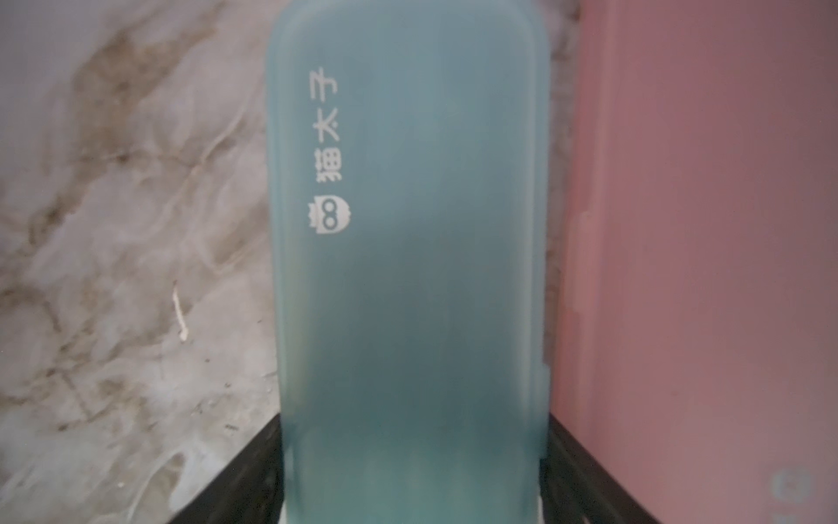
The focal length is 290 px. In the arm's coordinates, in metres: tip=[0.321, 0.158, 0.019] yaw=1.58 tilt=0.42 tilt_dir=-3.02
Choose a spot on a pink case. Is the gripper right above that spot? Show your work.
Pink case: at (720, 97)
Where the gripper would land: (415, 419)
Gap right in the picture ≈ 0.091 m
Gap up in the picture ≈ 0.098 m
Picture right, in the arm's axes = (cos(yaw), sin(yaw)) = (cos(1.58), sin(1.58)) = (-0.009, 1.000)
Picture up, in the arm's axes = (-sin(yaw), cos(yaw)) = (-1.000, -0.009)
Move = gap right × picture right + gap up × picture up = 0.091 × (-0.009, 1.000) + 0.098 × (-1.000, -0.009) = (-0.099, 0.090) m
Goal = tip + move = (0.321, 0.158) + (-0.099, 0.090) = (0.222, 0.248) m
Distance to move = √((-0.099)² + 0.090²) = 0.134 m
Lined up (within 0.02 m)? 0.134 ≥ 0.02, so no
